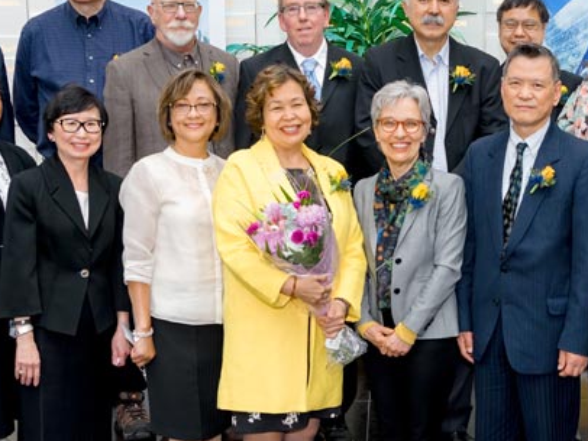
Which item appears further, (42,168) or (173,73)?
(173,73)

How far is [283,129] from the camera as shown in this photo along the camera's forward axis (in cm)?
322

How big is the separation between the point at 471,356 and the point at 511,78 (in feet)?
3.25

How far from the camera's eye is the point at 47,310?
338 centimetres

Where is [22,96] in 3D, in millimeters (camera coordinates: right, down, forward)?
(-1246, -576, 4577)

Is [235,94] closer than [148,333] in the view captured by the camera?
No

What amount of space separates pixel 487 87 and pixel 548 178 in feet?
3.44

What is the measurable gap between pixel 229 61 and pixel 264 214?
4.53ft

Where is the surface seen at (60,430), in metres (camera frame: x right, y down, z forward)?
(-0.82, 0.74, 3.45)

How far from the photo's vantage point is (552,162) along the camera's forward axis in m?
3.14

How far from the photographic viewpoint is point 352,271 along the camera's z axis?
10.7ft

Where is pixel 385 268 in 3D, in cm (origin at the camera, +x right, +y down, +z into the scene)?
(32, 17, 330)

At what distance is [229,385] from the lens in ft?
10.6

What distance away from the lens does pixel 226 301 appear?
325 cm

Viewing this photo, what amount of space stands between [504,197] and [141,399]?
2.18 m

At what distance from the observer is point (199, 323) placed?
3.27 m

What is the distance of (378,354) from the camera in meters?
3.33

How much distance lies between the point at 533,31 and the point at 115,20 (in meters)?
1.92

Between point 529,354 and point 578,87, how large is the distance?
129cm

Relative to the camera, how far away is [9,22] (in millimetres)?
6402

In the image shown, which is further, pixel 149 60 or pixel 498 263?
pixel 149 60
